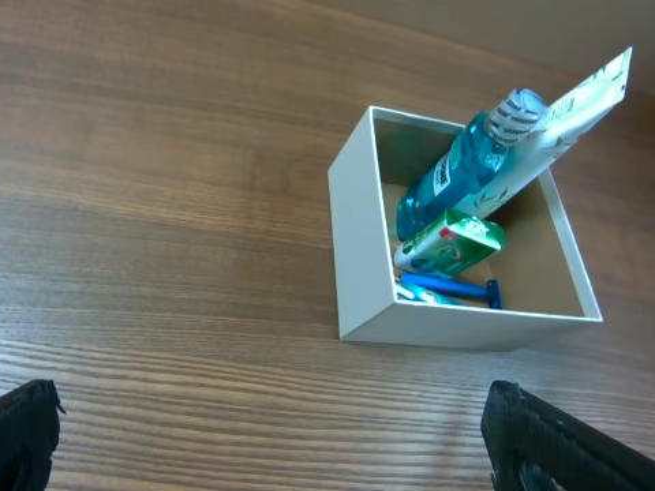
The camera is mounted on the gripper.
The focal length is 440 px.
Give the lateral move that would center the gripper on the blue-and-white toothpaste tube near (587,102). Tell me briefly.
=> Around 235mm to the right.
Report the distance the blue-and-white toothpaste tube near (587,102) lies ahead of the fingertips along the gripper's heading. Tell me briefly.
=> Around 271mm forward.
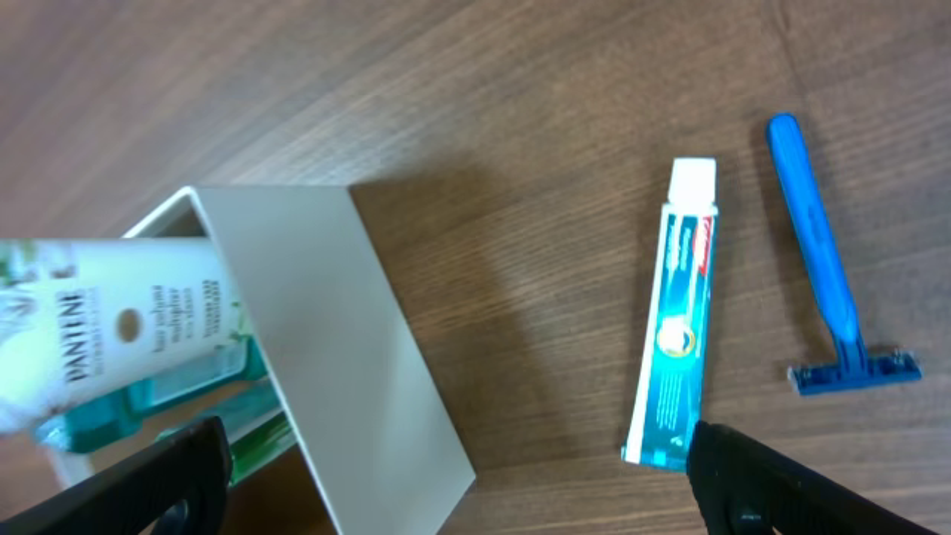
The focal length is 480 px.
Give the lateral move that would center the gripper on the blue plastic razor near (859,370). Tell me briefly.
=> Around 150mm to the right.
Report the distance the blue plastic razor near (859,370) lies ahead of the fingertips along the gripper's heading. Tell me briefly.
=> Around 80mm forward.
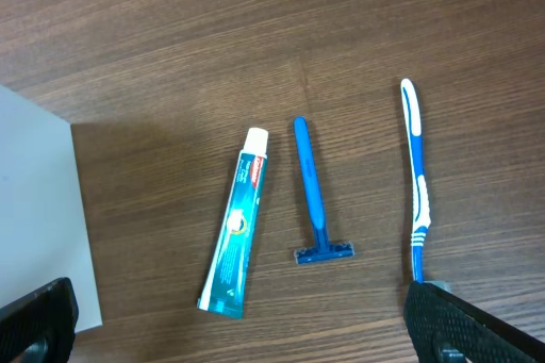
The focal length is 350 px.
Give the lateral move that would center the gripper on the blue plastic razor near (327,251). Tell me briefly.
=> Around 55mm to the right.
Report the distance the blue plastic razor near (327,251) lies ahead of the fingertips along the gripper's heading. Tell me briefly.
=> Around 129mm forward.
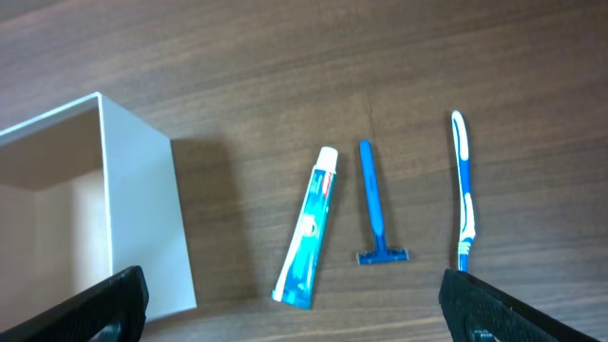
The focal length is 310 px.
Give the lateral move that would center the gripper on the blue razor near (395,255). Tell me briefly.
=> Around 79mm to the right.
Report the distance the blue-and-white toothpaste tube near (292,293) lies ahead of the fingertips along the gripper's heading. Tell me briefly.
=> Around 128mm forward.
